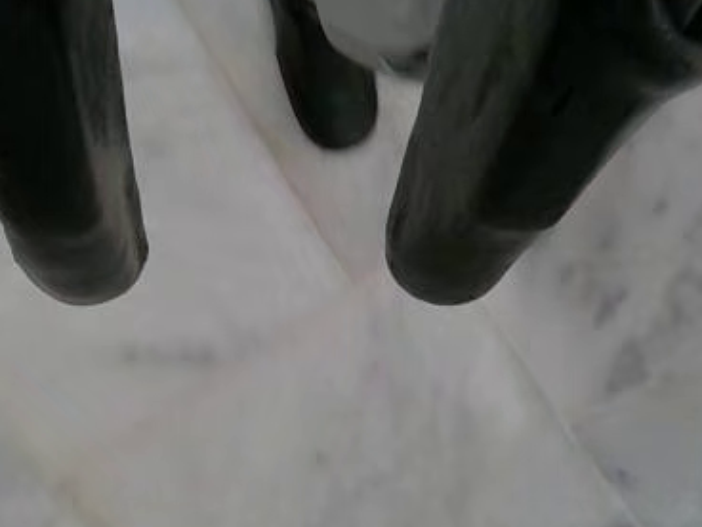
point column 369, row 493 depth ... 67.3 cm
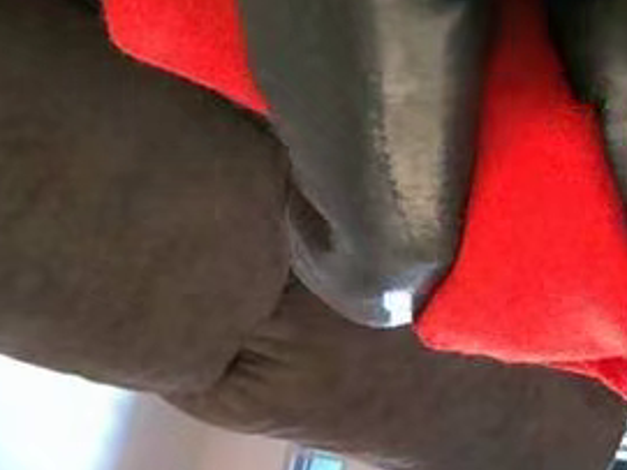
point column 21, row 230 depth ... 57.6 cm
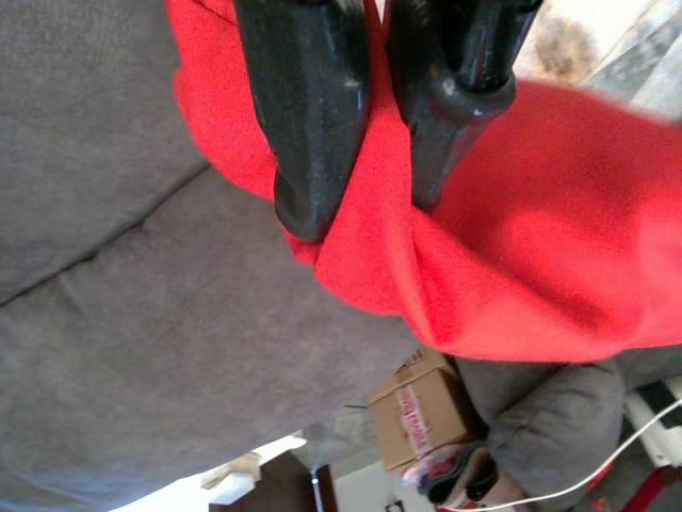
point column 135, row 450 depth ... 40.2 cm
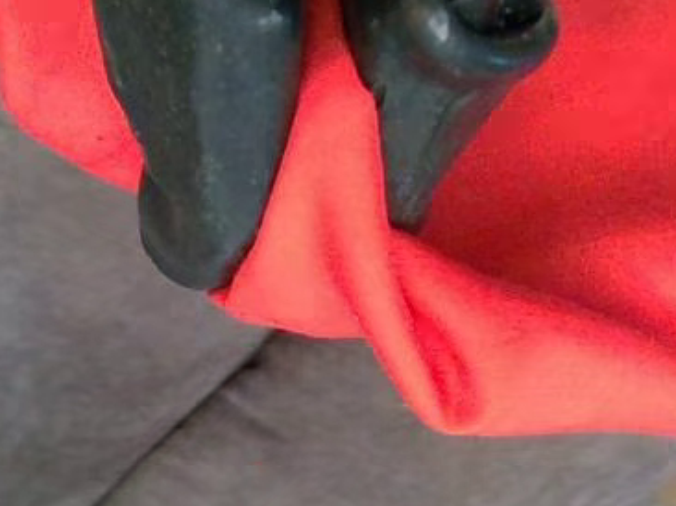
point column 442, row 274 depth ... 7.2 cm
